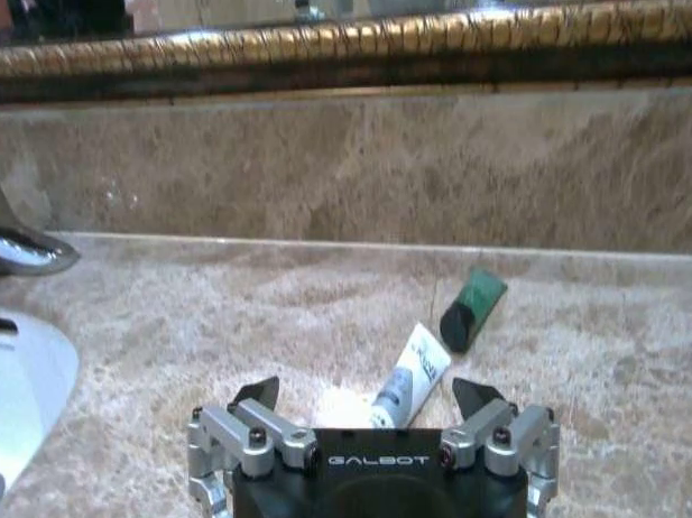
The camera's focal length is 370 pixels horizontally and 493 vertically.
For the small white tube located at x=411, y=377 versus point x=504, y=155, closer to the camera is the small white tube located at x=411, y=377.
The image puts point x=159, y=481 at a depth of 22.4 centimetres.
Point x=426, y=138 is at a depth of 37.0 centimetres.
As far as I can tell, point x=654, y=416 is 23.3 centimetres from the camera.
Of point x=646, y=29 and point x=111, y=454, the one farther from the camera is point x=646, y=29.
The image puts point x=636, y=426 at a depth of 22.9 centimetres.
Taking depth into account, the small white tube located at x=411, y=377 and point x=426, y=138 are 19.7 centimetres apart.
